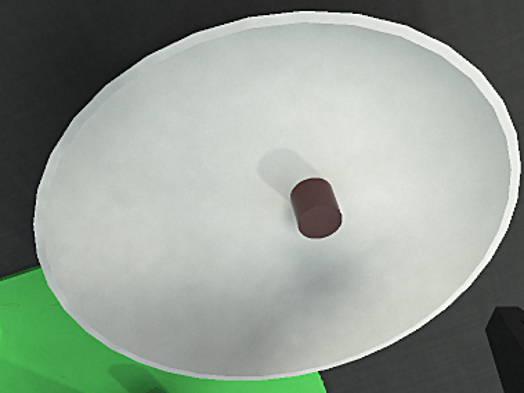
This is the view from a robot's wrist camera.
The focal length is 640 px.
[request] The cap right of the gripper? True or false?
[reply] True
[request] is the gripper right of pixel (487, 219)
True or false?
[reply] False
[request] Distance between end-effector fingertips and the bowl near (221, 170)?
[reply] 11.2 centimeters
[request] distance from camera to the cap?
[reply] 22.5 centimeters
